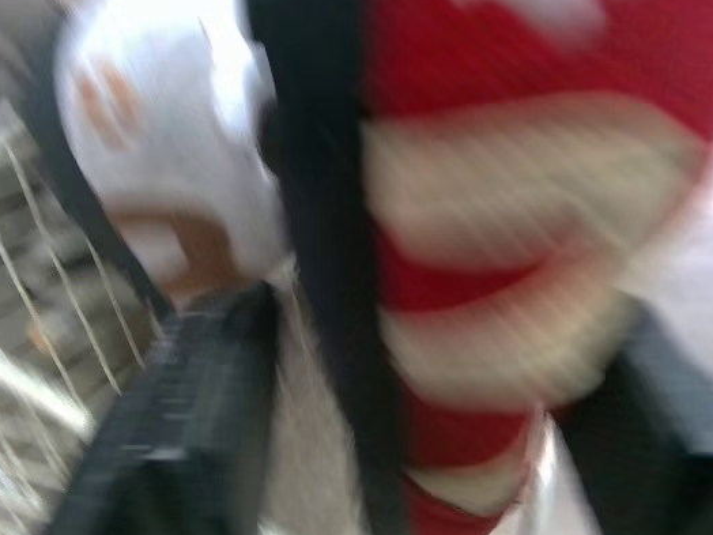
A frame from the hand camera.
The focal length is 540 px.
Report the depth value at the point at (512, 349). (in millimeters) Roughly 61 mm from the viewpoint.
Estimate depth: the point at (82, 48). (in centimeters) Roughly 12.6 cm.
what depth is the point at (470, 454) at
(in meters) It's roughly 0.074 m from the lens.
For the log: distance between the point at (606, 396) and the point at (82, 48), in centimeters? My estimate is 13.4 cm.
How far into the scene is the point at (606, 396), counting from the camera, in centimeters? Maybe 6.2 cm.
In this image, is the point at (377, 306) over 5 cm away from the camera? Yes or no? yes
